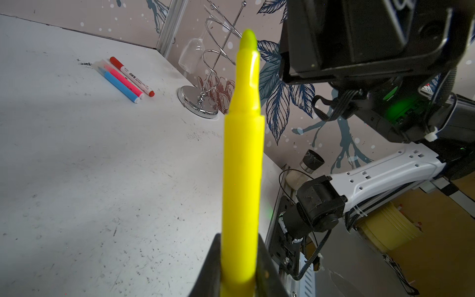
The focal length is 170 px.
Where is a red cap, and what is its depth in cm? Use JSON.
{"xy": [114, 61], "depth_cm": 45.0}
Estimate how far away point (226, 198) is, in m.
0.060
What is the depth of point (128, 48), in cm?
56.8
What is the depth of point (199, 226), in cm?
29.2
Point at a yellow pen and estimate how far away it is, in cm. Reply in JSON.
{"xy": [245, 122], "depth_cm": 5.5}
